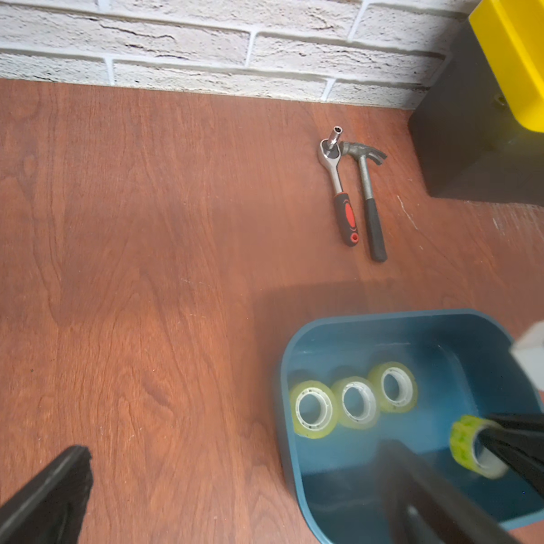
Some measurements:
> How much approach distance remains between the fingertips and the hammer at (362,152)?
39.2 cm
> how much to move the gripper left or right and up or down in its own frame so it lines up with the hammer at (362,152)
Right: 17.5 cm and up: 4.3 cm
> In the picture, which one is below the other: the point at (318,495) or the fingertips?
The point at (318,495)
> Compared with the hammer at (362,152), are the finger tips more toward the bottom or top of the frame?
Bottom
